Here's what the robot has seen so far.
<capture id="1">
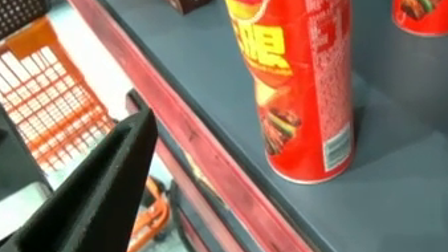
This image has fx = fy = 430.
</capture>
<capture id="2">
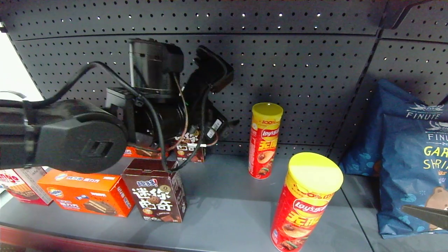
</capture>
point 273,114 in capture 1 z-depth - 27.4 centimetres
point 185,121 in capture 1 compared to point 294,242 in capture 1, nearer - Point 294,242 in capture 1
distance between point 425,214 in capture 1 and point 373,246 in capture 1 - 4.2 centimetres
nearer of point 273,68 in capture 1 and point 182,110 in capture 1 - Point 273,68 in capture 1
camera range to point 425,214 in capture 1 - 26.9 centimetres
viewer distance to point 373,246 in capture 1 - 26.6 centimetres
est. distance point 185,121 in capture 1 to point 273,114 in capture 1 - 14.5 centimetres
